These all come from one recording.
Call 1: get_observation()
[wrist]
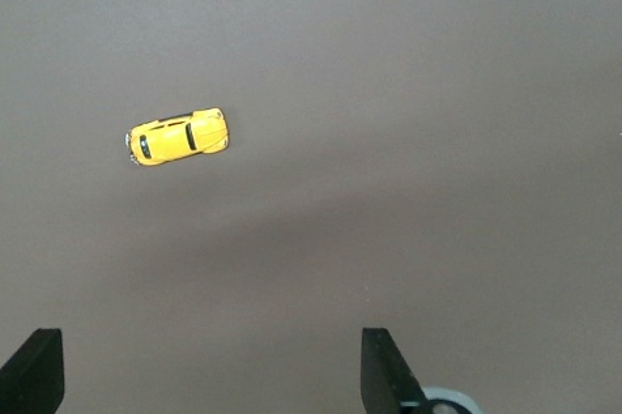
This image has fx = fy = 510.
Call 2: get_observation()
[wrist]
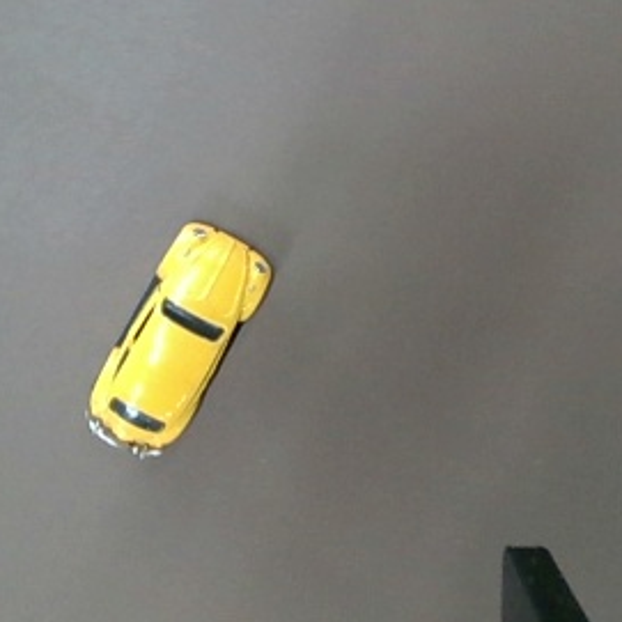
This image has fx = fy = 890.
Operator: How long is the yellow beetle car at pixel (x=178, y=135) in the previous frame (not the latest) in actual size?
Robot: About 11.0cm
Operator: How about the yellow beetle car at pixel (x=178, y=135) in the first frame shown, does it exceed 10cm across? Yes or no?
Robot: No
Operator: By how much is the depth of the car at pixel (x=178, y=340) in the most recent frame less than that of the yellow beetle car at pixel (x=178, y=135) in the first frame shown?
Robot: 14.8cm
